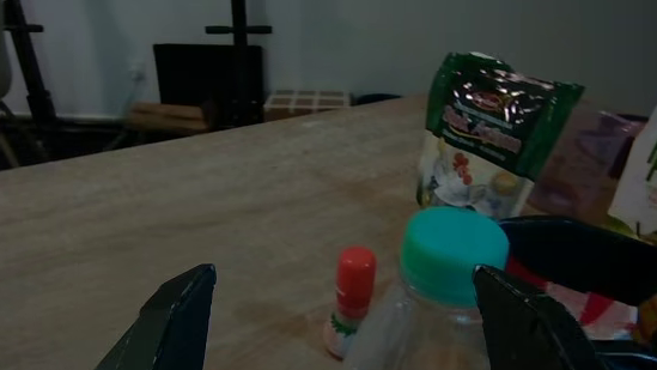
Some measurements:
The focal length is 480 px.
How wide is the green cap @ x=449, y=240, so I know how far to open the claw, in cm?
Approx. 3.0 cm.
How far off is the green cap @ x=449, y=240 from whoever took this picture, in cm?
Approx. 14.6 cm.
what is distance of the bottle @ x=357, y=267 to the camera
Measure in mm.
Approx. 353 mm.
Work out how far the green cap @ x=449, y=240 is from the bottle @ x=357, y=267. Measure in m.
Approx. 0.208 m.
